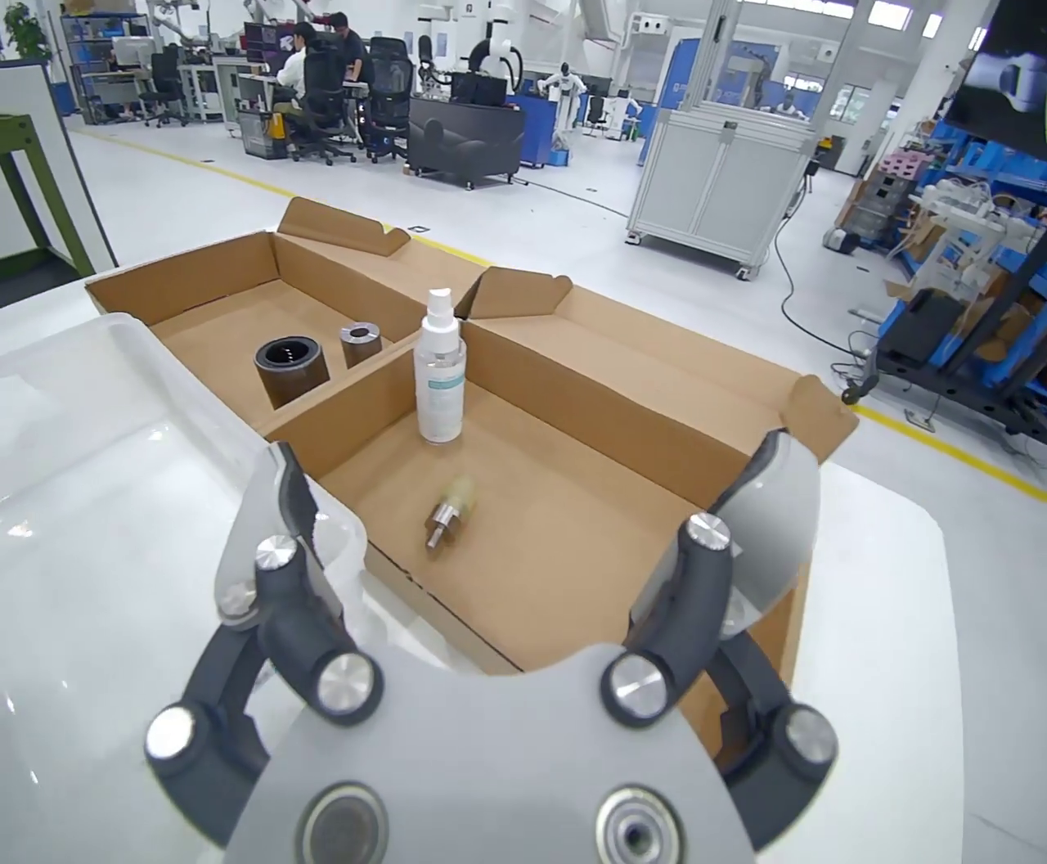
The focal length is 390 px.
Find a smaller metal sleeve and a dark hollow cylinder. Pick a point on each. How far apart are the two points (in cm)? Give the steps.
Smaller metal sleeve: at (361, 343), depth: about 36.4 cm
Dark hollow cylinder: at (292, 369), depth: about 30.6 cm
Difference across the image: about 4.5 cm
Depth difference = 36.4 - 30.6 = 5.8 cm
Total distance = sqrt(difference across the image^2 + depth difference^2) = sqrt(4.5^2 + 5.8^2) = 7.3 cm
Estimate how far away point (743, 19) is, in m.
2.181
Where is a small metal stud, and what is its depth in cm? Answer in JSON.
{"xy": [447, 515], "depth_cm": 27.8}
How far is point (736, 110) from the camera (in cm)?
224.4
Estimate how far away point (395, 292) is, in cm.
41.7
